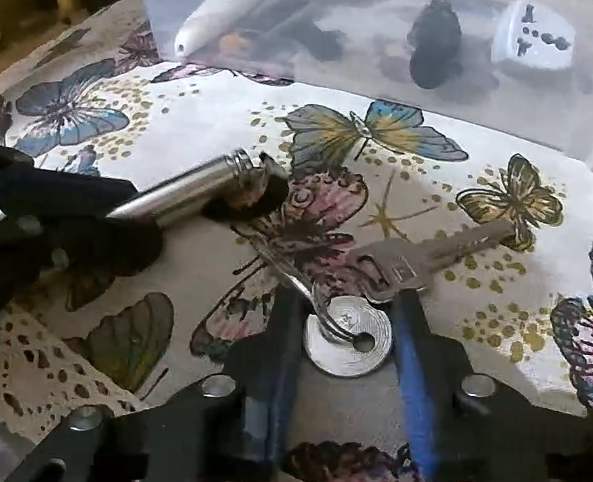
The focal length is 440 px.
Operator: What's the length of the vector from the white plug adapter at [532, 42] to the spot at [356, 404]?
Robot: 14.1 centimeters.
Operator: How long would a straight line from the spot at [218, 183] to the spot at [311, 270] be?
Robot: 4.5 centimeters.
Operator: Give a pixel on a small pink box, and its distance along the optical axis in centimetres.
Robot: There isn't a small pink box in this view.
